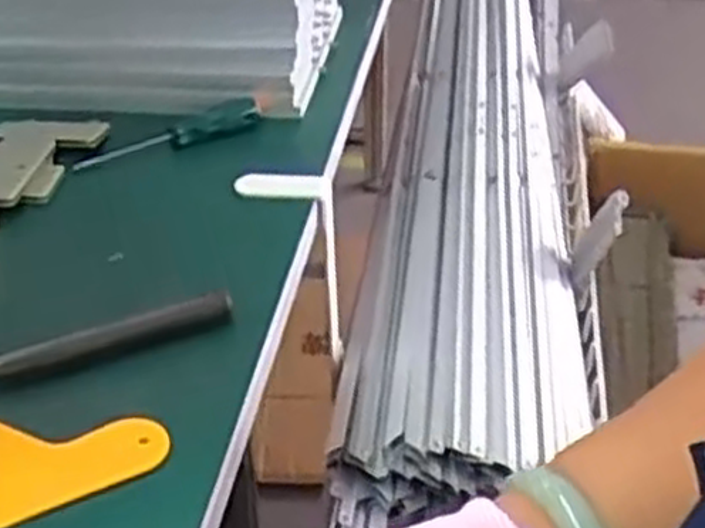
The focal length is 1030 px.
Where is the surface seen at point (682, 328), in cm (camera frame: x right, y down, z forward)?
(31.8, 6.3, 105.3)

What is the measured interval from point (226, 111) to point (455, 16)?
50.3cm

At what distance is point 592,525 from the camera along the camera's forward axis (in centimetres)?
36.5

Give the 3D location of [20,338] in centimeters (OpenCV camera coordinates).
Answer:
(-23.7, 5.4, 71.4)

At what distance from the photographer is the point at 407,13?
1.168 metres

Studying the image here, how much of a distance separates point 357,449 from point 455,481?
65 mm

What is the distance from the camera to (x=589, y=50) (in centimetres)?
119.9

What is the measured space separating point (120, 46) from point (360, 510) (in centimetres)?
36.7

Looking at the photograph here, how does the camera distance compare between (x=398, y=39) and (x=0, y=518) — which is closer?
(x=0, y=518)

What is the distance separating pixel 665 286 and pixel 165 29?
23.55 inches

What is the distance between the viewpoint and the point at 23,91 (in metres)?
0.778

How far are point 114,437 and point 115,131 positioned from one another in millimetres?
312

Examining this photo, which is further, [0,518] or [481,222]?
[481,222]

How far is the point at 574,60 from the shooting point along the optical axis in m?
1.173

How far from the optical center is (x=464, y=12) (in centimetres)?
117.5

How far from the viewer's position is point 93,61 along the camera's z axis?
751 millimetres

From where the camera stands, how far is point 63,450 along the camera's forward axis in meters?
0.472

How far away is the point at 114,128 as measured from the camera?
734 mm

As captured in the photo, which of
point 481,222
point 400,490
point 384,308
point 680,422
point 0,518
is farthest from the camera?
point 481,222

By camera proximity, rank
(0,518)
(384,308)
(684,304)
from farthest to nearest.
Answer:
(684,304)
(384,308)
(0,518)

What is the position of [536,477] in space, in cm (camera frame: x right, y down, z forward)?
(6.5, 7.6, 37.8)

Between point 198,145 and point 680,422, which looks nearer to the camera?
point 680,422

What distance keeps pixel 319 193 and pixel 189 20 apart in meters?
0.162
